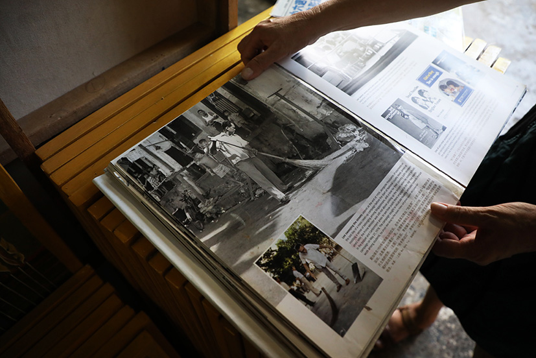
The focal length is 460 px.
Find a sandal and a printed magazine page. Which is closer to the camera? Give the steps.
Sandal: at (388, 332), depth ≈ 89.3 cm
Printed magazine page: at (413, 91), depth ≈ 60.5 cm
Compare the depths: 60.5 < 89.3
Closer to the camera: printed magazine page
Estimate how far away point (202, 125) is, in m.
0.540
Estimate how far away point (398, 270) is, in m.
0.463
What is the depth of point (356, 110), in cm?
57.8
